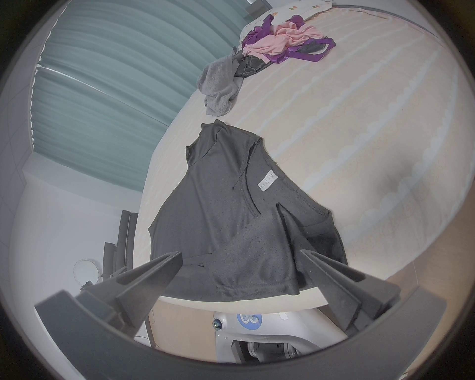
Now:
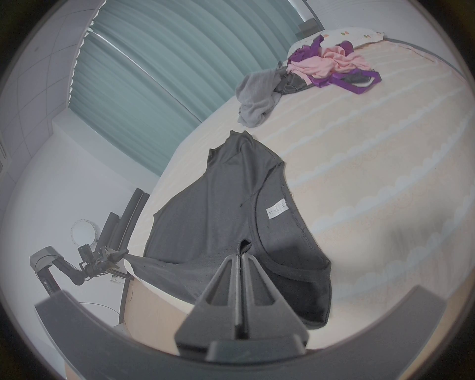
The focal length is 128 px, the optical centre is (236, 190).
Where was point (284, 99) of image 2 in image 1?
[246, 81]
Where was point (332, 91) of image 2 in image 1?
[291, 64]
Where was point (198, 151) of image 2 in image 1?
[174, 154]
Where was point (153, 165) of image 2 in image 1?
[132, 182]
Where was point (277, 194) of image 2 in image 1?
[264, 167]
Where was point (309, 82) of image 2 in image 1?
[267, 61]
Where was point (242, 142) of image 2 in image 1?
[217, 131]
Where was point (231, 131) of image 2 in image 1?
[203, 124]
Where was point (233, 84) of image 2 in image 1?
[192, 81]
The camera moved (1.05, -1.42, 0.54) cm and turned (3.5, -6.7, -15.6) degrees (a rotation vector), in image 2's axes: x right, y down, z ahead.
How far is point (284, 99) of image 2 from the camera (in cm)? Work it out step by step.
In image 1: (246, 81)
Lens distortion: too large to triangulate
Depth ≈ 35.9 cm
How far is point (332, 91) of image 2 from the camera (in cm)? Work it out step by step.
In image 1: (291, 64)
Lens distortion: too large to triangulate
Depth ≈ 22.5 cm
